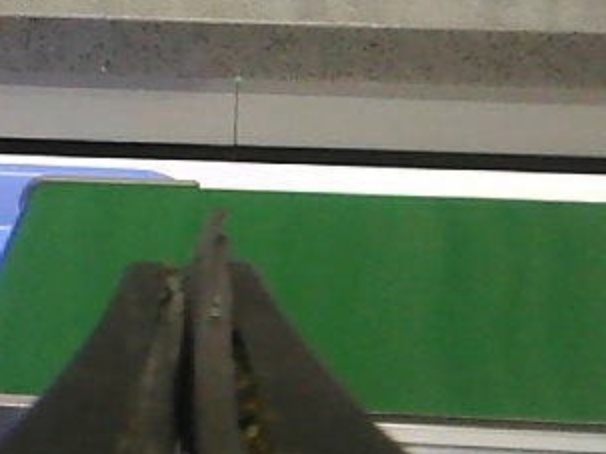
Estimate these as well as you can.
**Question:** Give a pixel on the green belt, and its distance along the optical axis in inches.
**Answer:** (449, 297), 15 inches

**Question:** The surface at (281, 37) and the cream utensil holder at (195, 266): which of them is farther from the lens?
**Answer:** I'd need a view that shows the cream utensil holder, and this one doesn't.

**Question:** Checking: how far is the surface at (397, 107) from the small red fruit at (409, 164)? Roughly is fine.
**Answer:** I can't see the small red fruit here.

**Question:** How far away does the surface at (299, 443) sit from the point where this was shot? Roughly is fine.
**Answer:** The surface at (299, 443) lies at roughly 3 inches from the camera.

